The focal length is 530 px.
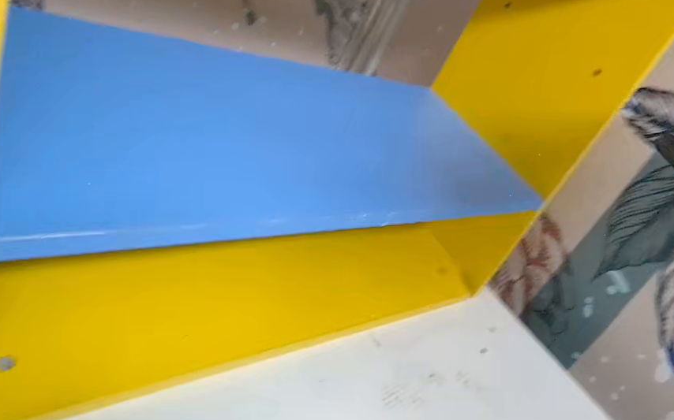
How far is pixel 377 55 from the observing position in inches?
32.83

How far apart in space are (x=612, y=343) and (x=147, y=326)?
53.2 centimetres

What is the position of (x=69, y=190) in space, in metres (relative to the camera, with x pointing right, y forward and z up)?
(-0.126, 0.265, 0.009)

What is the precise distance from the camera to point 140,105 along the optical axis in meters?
0.343

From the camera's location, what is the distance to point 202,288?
1.439ft

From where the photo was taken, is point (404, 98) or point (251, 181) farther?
point (404, 98)

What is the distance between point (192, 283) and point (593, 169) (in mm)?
472

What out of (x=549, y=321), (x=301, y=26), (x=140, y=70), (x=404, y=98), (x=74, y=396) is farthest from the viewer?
(x=301, y=26)

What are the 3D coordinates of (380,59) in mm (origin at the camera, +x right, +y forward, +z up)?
(72, 834, 224)

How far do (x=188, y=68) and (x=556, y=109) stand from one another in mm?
360

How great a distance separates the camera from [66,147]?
285 millimetres

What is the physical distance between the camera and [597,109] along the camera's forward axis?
50.0 cm

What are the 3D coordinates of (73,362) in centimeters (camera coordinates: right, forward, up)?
(-16.2, 35.0, -8.9)

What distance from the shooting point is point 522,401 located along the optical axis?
52.7 cm

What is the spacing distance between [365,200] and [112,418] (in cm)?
20.6

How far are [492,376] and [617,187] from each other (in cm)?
25.9

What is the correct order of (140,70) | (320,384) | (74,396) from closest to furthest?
(74,396)
(140,70)
(320,384)

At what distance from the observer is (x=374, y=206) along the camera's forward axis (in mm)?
381

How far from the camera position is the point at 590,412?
1.848 feet

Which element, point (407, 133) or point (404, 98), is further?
point (404, 98)

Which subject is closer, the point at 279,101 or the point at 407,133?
the point at 279,101

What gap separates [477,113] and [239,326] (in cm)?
35.3

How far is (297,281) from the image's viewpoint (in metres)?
0.490
